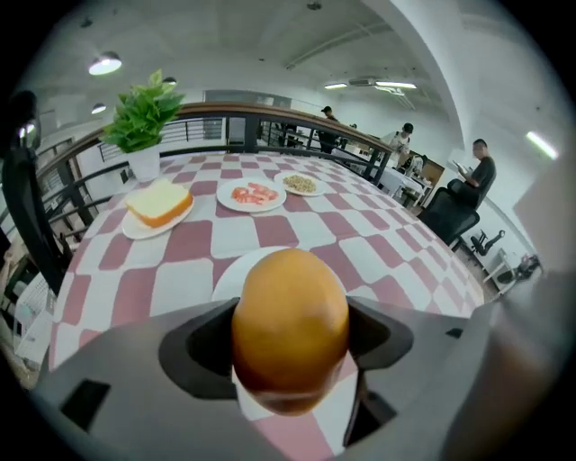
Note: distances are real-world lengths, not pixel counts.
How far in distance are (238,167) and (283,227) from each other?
1.064ft

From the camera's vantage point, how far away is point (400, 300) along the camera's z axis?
165 millimetres

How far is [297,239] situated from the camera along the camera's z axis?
0.225 m

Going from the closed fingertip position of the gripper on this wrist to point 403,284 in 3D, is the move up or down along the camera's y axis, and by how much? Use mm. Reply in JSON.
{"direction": "down", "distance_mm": 39}

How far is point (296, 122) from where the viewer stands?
2.160 feet

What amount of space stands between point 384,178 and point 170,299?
1.909m

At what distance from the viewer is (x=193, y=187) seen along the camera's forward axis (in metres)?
0.293

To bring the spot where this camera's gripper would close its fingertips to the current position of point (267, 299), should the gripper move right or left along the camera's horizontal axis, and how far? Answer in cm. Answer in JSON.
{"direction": "left", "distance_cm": 2.1}

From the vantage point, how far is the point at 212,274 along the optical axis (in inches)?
6.12

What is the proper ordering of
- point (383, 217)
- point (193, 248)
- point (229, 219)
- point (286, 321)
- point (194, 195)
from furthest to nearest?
1. point (383, 217)
2. point (194, 195)
3. point (229, 219)
4. point (193, 248)
5. point (286, 321)

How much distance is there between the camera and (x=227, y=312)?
0.274 feet

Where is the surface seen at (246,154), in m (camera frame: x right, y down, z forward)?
(-0.199, -0.364, 0.571)

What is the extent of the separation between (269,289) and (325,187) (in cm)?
40.2

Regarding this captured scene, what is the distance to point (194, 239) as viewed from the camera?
0.610 feet

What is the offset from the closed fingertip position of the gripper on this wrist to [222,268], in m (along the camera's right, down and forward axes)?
(-0.094, -0.005, 0.054)

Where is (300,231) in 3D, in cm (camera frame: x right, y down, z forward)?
(2.1, 0.0, 24.2)

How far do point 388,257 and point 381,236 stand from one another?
0.064 m

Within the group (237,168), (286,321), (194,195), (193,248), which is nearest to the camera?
(286,321)

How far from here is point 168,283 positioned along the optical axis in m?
0.131

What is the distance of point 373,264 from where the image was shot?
0.701ft

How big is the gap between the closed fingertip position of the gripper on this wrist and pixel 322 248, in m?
0.125

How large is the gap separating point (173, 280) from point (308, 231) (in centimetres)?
22.1

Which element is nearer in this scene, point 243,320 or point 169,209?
point 243,320

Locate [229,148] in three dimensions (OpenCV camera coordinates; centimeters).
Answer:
(-32.7, -46.7, 65.1)

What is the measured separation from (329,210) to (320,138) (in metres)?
2.631

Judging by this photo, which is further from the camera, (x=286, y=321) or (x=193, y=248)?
(x=193, y=248)
